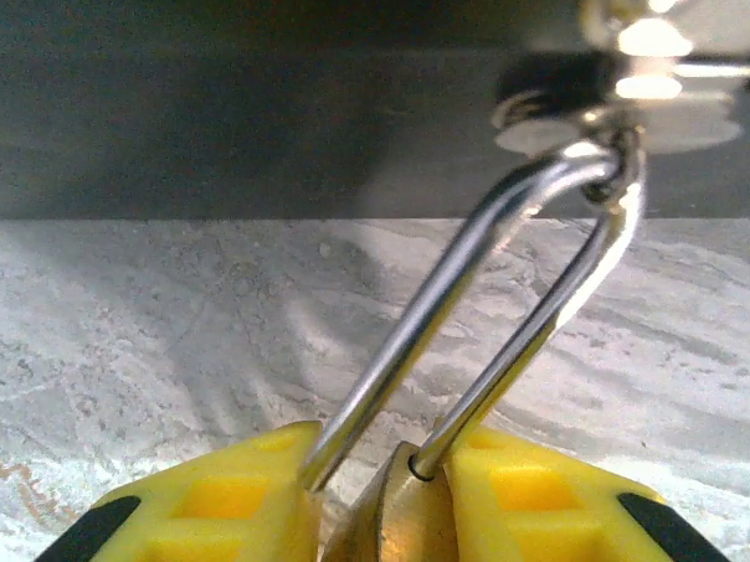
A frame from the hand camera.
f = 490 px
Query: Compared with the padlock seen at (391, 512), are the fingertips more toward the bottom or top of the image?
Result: top
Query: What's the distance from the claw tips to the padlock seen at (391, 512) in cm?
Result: 1.9 centimeters
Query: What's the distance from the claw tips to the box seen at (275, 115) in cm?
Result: 6.5 centimeters
